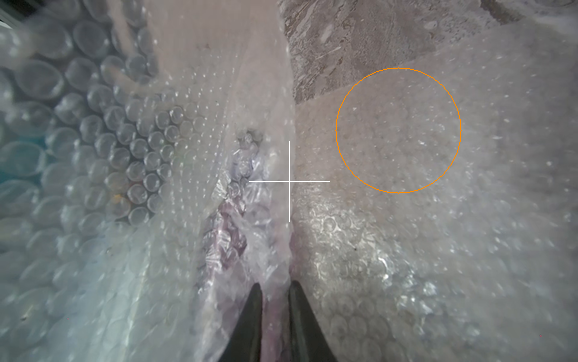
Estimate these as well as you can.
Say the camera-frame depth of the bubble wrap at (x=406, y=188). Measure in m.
0.135

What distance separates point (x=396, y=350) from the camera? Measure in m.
0.104

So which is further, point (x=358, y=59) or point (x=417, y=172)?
point (x=358, y=59)

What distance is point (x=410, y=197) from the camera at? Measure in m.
0.132

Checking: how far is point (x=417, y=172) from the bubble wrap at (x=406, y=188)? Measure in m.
0.013

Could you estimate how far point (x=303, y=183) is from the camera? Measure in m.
0.174

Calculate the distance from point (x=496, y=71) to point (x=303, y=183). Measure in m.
0.154

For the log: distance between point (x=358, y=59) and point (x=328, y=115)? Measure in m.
0.071

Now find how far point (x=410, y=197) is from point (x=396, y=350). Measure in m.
0.081

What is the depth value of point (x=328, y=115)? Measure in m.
0.196

